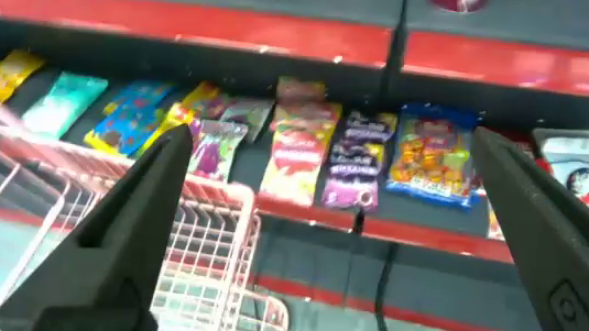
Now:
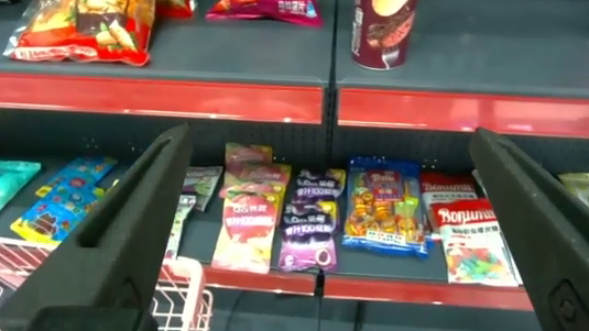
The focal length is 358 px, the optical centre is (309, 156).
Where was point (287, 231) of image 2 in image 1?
[333, 169]
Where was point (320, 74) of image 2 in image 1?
[390, 14]
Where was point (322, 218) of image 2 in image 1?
[368, 160]
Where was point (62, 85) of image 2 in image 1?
[133, 8]
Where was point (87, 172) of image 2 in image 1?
[149, 92]
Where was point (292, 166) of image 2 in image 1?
[343, 105]
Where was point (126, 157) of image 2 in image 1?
[184, 81]
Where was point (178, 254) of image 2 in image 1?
[230, 179]
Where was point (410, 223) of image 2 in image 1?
[457, 176]
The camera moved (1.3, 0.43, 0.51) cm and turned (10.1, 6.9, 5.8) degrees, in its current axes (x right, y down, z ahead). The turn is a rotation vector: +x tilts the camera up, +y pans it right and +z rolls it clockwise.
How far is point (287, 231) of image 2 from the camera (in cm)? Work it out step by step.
Same point in image 1: (333, 169)
Lens distortion: small
Corrected for the turn = (333, 169) rotated by (-10.1, -6.9, -5.8) degrees = (294, 233)
Shift in x = 294 - 287 = 7 px, too small to triangulate
Estimated depth ≈ 71.1 cm
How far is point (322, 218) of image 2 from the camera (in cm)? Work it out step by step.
Same point in image 1: (368, 160)
Lens distortion: small
Corrected for the turn = (368, 160) rotated by (-10.1, -6.9, -5.8) degrees = (328, 220)
Shift in x = 328 - 322 = 6 px, too small to triangulate
Estimated depth ≈ 73.1 cm
